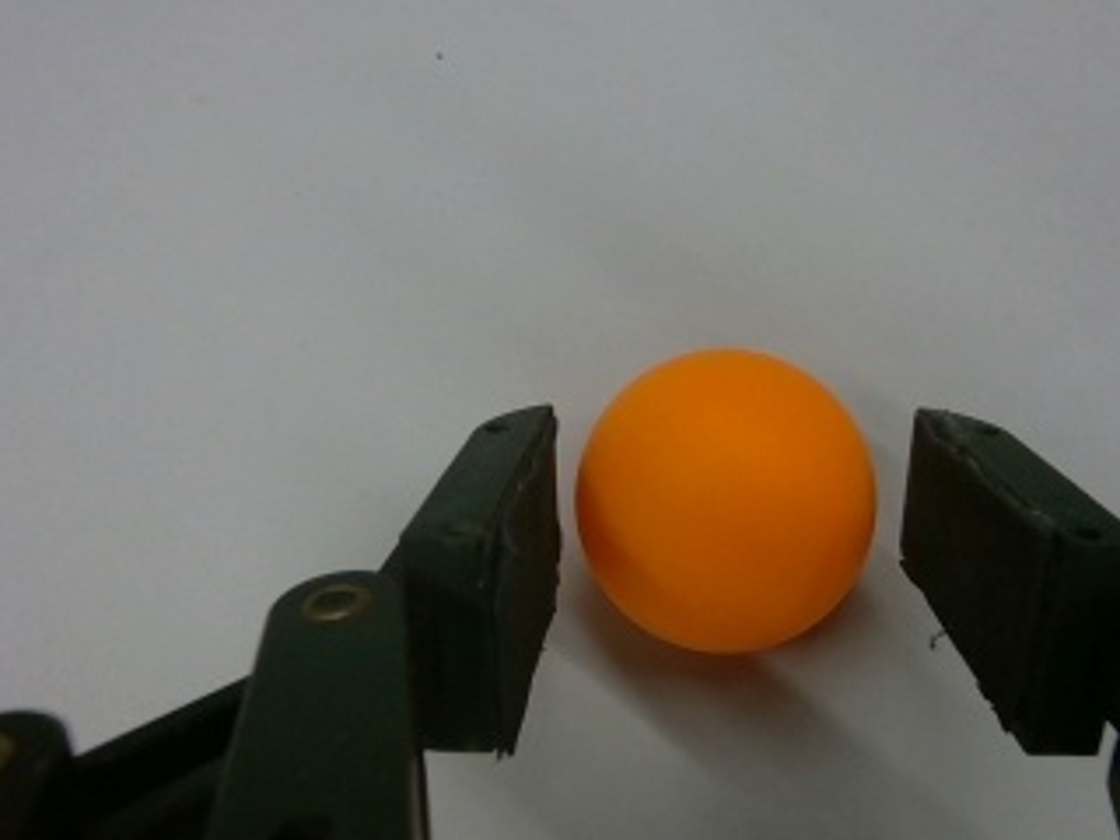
| the ball seen at x=726, y=502 depth | 0.078 meters |
| the ball seen at x=726, y=502 grip opening | 0.033 meters |
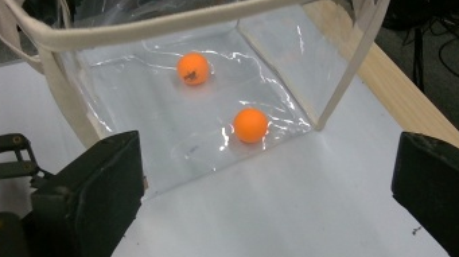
| the bag seen at x=193, y=16 depth | 0.148 meters |
| the balls seen at x=193, y=69 grip opening | 0.043 meters |
